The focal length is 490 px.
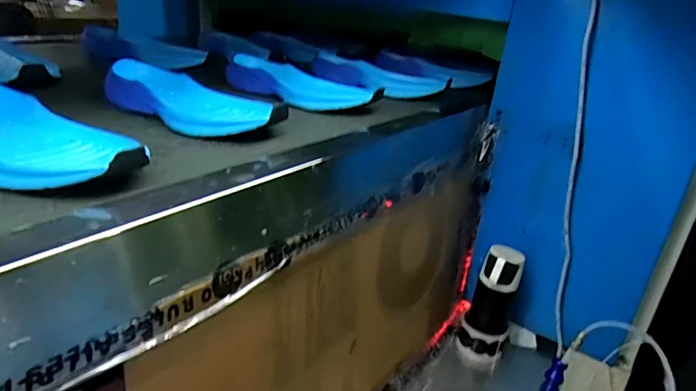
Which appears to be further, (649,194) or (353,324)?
(649,194)

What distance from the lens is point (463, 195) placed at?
85.5 cm

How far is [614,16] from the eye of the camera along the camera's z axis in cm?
67.8

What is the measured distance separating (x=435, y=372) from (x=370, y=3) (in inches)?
27.16

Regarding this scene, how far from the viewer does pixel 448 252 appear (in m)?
0.872

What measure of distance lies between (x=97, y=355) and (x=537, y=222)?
2.323 ft

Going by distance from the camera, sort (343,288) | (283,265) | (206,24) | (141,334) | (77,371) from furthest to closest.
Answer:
1. (206,24)
2. (343,288)
3. (283,265)
4. (141,334)
5. (77,371)

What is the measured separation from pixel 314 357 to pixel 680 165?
57.7cm

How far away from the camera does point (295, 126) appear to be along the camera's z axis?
0.598 meters

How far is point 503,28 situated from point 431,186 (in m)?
0.292

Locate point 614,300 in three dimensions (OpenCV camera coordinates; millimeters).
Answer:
(434, 171, 793)

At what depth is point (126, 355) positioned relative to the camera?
35.6cm

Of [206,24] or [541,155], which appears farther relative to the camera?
[206,24]

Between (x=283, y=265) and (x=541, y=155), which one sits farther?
(x=541, y=155)

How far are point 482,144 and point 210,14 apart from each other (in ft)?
2.520

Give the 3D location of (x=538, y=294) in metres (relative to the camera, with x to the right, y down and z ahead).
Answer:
(0.339, 0.176, 0.865)

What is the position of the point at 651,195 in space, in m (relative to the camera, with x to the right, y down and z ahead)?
(0.445, 0.001, 0.712)

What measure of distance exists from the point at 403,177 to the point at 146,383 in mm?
407

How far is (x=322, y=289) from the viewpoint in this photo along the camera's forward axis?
550mm

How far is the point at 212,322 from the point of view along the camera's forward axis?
0.425 metres

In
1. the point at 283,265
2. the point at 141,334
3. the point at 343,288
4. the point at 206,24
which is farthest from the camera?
the point at 206,24

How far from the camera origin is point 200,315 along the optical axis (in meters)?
0.406

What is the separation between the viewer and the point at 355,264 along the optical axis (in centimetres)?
59.8
